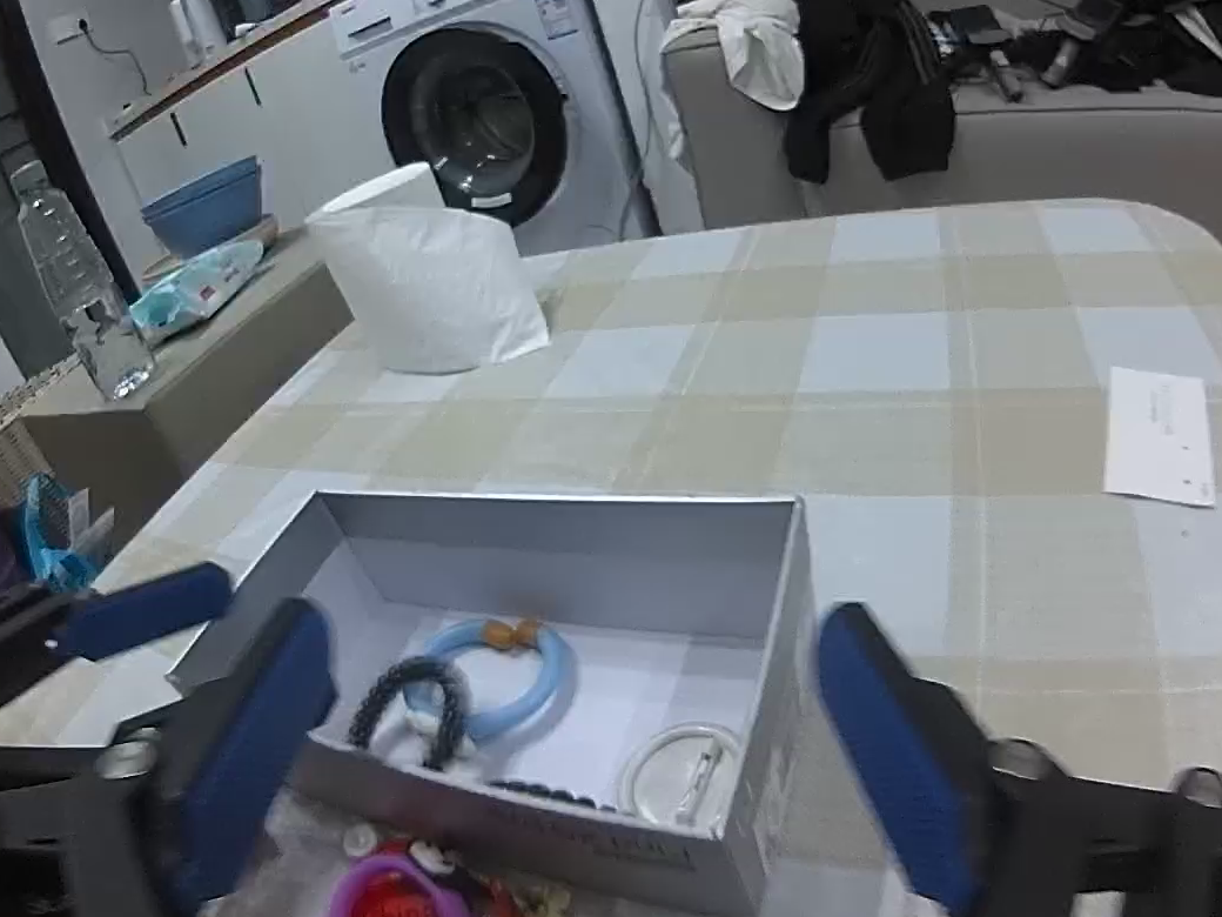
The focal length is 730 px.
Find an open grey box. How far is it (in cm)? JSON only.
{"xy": [557, 537], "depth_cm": 22.8}
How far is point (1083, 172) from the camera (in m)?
0.890
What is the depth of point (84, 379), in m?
0.659
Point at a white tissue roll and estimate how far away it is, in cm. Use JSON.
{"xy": [428, 290], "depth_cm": 46.0}
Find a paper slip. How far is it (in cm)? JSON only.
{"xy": [1156, 443], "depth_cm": 22.5}
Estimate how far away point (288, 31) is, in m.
1.572
